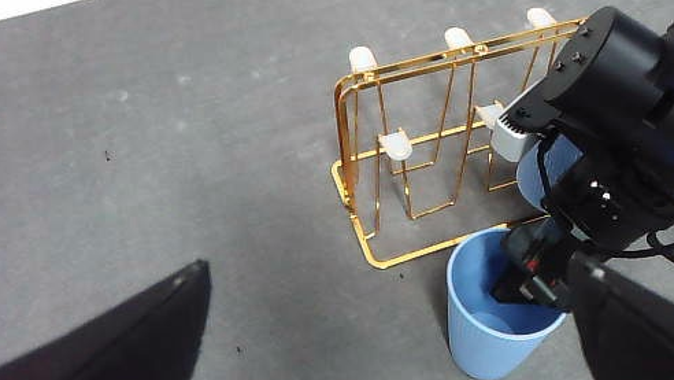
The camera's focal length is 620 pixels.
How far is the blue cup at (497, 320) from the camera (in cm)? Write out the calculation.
Physical size: about 8.5 cm
Opposite edges: (451, 256), (524, 358)
Apparent size = sqrt((524 - 451)^2 + (358 - 256)^2) = 125 px
Depth = focal length * physical size / apparent size = 620 * 8.5 / 125 = 42.2 cm
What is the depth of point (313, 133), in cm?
65.2
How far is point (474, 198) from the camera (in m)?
0.596
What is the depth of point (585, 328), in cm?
12.2
